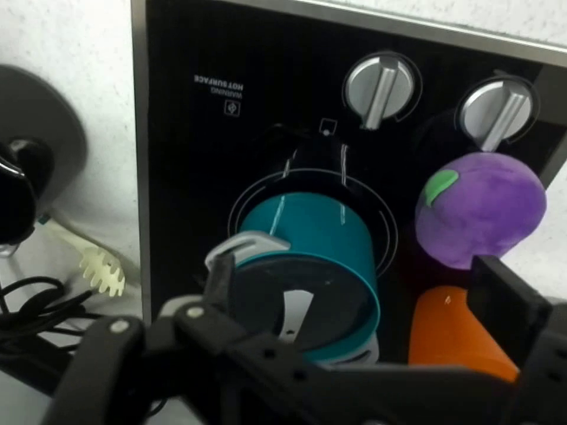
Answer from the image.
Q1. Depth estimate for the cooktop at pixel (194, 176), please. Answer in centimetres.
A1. 34.8 centimetres

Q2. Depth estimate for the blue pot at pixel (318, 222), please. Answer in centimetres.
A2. 29.6 centimetres

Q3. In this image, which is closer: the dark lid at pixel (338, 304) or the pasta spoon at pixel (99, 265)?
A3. the dark lid

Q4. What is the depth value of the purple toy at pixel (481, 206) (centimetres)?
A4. 25.6 centimetres

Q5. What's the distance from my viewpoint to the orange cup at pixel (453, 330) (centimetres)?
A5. 33.1 centimetres

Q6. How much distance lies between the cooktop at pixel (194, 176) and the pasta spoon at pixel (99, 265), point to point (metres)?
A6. 0.144 metres

